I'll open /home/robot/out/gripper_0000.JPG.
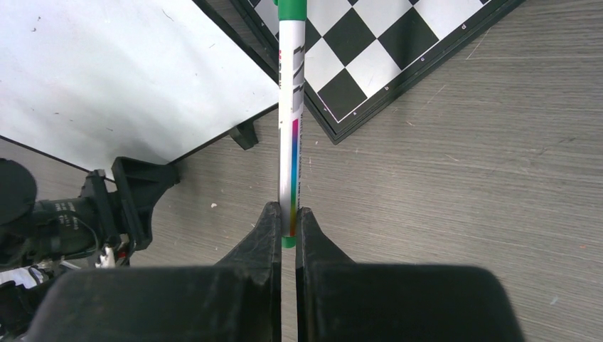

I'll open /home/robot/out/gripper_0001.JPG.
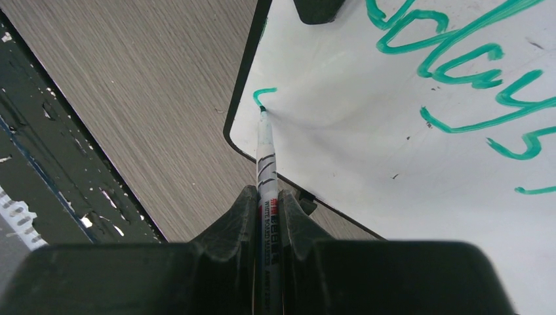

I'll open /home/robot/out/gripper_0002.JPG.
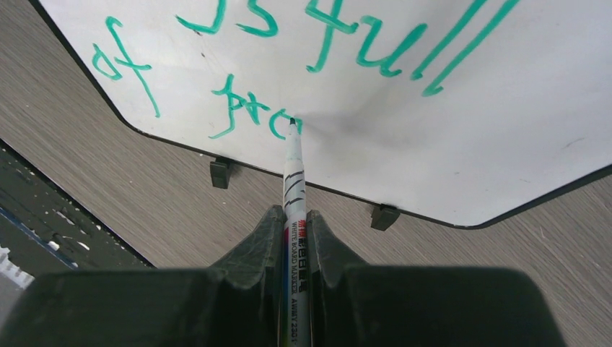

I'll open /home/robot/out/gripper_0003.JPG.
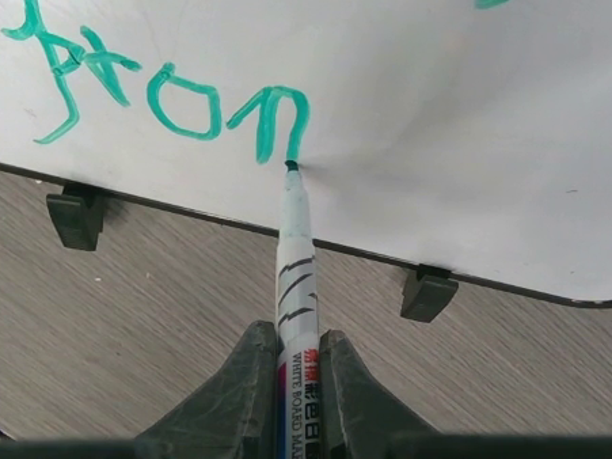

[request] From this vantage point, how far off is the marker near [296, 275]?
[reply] Depth: 141 millimeters.
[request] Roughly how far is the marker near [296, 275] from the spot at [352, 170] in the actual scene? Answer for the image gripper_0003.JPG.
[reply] approx 44 millimeters
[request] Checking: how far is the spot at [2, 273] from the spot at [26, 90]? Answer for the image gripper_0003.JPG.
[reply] About 128 millimeters apart.
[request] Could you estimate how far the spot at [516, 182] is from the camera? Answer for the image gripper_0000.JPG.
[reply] That's 258 millimeters.
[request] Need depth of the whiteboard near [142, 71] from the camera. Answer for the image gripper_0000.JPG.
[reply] That's 270 millimeters.
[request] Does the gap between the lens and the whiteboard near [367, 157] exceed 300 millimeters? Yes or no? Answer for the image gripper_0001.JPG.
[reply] No
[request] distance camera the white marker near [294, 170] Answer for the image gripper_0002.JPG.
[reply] Approximately 146 millimeters.
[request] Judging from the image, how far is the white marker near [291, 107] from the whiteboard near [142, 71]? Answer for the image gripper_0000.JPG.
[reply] Just about 211 millimeters.
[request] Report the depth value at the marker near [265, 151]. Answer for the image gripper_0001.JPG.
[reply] The marker near [265, 151] sits about 146 millimeters away.
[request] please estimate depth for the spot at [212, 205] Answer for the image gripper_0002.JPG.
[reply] It's about 298 millimeters away.
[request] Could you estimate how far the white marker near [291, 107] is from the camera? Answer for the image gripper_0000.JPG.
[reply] It's roughly 122 millimeters from the lens.
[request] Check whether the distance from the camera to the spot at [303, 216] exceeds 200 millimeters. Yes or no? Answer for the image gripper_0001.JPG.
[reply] No
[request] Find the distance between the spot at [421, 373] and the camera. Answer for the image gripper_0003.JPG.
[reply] It's about 269 millimeters away.
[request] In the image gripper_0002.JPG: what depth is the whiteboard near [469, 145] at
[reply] The depth is 160 millimeters.
